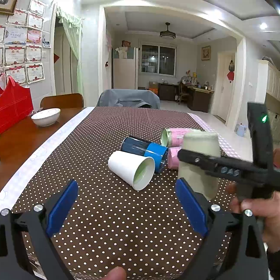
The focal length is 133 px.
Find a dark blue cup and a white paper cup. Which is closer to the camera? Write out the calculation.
Dark blue cup: at (144, 150), depth ≈ 30.6 cm
White paper cup: at (131, 169), depth ≈ 24.6 cm
Compare the depths: 24.6 < 30.6
Answer: white paper cup
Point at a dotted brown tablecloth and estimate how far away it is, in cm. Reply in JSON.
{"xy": [103, 215], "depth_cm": 21.4}
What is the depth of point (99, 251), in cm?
15.4
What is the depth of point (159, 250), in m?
0.156
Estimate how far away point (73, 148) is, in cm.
41.1
